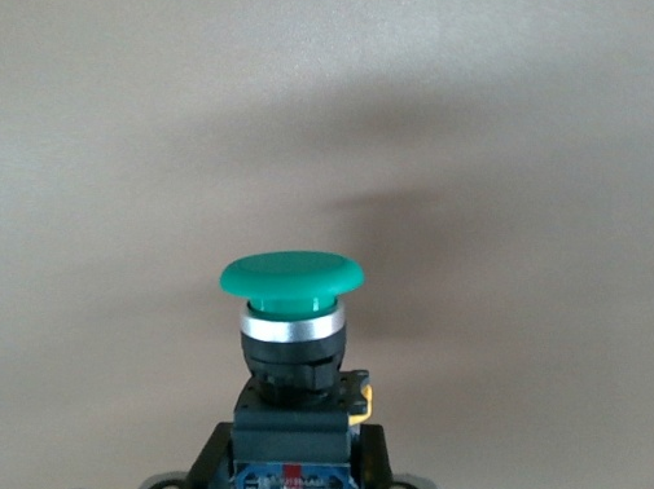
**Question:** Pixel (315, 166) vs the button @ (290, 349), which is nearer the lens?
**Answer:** button @ (290, 349)

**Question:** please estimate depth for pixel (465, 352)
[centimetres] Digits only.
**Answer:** 27.4

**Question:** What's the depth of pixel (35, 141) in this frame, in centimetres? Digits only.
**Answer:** 26.7

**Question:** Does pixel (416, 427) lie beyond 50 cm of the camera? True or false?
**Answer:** False

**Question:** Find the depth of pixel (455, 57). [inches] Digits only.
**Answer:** 9.1

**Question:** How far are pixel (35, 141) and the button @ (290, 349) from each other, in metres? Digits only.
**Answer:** 0.216

